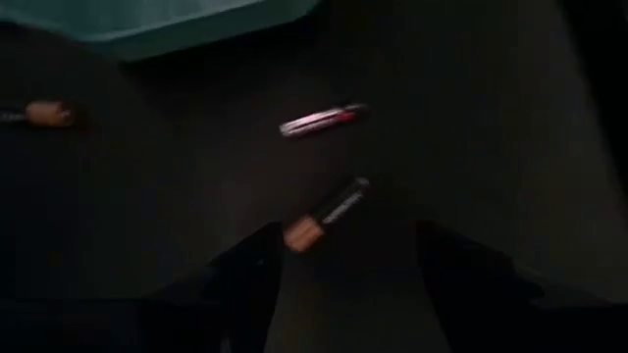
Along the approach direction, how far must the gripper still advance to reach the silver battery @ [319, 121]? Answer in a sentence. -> Counting only the direction the gripper points, the silver battery @ [319, 121] is ahead of the jaw tips by 0.081 metres.
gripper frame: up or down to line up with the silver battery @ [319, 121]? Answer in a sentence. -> For pointing at the silver battery @ [319, 121], the required vertical shift in the gripper's frame is up.
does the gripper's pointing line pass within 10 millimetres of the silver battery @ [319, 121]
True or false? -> false
